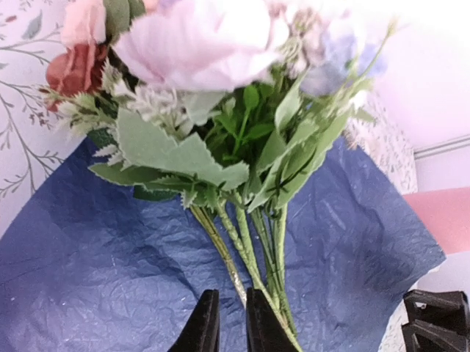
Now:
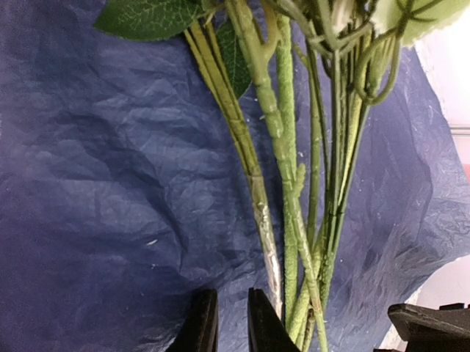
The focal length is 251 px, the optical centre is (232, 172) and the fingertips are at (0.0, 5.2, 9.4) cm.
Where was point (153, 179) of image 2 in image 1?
[178, 269]
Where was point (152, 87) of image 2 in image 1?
[169, 224]
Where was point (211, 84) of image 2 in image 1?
[198, 217]
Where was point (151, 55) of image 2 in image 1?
[165, 207]
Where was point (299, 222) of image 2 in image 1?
[257, 278]
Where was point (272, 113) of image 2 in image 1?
[230, 229]
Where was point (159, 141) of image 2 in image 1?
[178, 250]
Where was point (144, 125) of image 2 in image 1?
[169, 243]
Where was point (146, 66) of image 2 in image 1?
[164, 213]
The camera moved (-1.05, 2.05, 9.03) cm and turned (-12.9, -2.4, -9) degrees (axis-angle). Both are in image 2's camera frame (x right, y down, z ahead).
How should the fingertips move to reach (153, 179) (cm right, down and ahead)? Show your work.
Match in image 1: (178, 269)
Lens distortion: too large to triangulate
Estimated depth: about 8.1 cm
Right of the camera: about -2.7 cm
Down from the camera: about 0.2 cm
Offset = (right, down, depth) - fingertips = (-2.7, 0.2, 8.1) - (0.0, 5.2, 9.4) = (-2.7, -5.0, -1.3) cm
Between the fingers? no
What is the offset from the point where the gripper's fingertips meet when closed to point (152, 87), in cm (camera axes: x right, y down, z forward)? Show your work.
Match in image 1: (169, 224)
Lens distortion: too large to triangulate
Estimated depth: about 7.9 cm
Right of the camera: about -2.7 cm
Down from the camera: about -2.9 cm
Offset = (right, down, depth) - fingertips = (-2.7, -2.9, 7.9) - (0.0, 5.2, 9.4) = (-2.7, -8.1, -1.5) cm
Between the fingers? no
